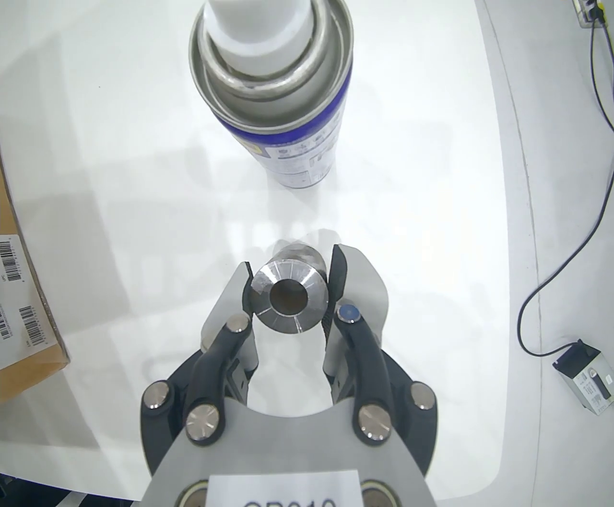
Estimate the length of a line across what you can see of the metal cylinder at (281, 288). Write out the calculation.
True size ≈ 3.3 cm
Endpoints: (251, 288), (327, 288)
Size in the image = 327 − 251 = 76 px
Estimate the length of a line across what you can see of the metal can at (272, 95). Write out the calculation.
True size ≈ 3.9 cm
Endpoints: (205, 101), (346, 90)
Size in the image = √((346 − 205)² + (101 − 90)²) = 141 px
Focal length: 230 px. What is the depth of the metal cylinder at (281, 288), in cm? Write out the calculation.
Distance = focal length × true size ÷ size in the image = 230 × 3.3 ÷ 76 = 10.0 cm
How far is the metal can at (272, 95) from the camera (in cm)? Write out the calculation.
Distance = focal length × true size ÷ size in the image = 230 × 3.9 ÷ 141 = 6.4 cm
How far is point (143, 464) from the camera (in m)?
0.204
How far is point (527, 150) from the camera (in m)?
0.623
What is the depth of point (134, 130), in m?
0.160
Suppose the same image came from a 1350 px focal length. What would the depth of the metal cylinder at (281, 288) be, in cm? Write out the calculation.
Distance = focal length × true size ÷ size in the image = 1350 × 3.3 ÷ 76 = 58.6 cm
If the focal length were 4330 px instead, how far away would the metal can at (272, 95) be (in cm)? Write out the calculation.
Distance = focal length × true size ÷ size in the image = 4330 × 3.9 ÷ 141 = 119.8 cm
